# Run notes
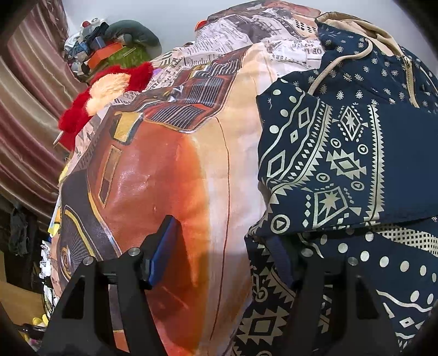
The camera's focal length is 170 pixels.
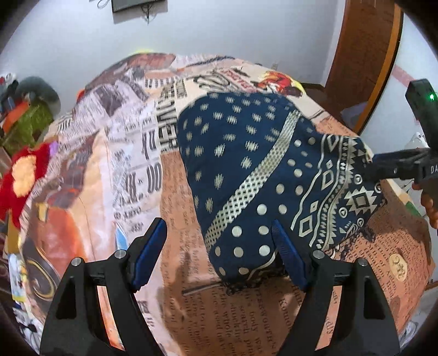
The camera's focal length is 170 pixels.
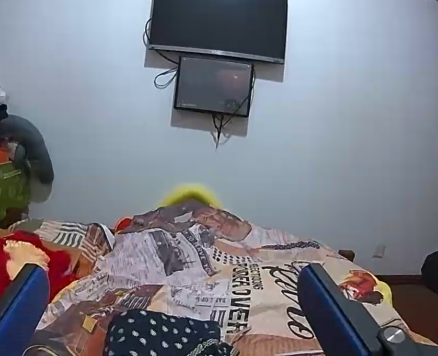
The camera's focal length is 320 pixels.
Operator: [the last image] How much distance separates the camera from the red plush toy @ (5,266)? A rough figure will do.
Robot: approximately 23 inches
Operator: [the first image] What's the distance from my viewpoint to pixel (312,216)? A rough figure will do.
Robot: approximately 3 inches
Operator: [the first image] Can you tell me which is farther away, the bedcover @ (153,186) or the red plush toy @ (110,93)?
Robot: the red plush toy
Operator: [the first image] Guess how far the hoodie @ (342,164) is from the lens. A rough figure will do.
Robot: approximately 5 inches
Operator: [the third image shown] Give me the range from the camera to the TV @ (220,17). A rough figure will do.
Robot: approximately 61 inches
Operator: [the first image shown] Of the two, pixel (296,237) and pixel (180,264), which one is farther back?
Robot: pixel (180,264)
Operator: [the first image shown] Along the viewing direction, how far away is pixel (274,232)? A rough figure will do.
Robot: approximately 3 inches
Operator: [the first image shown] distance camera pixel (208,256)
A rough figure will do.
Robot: approximately 5 inches
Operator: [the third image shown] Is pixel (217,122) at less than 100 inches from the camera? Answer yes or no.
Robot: yes
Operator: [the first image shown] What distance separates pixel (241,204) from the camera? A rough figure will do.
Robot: approximately 5 inches
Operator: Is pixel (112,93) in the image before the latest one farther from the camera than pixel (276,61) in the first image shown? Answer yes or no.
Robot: yes
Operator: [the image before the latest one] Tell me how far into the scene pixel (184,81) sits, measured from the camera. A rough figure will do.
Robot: approximately 15 inches
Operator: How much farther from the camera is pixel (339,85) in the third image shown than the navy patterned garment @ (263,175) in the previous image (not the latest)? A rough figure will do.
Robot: 62 inches
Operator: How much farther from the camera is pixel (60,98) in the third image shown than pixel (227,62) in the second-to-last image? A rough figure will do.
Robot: 45 inches
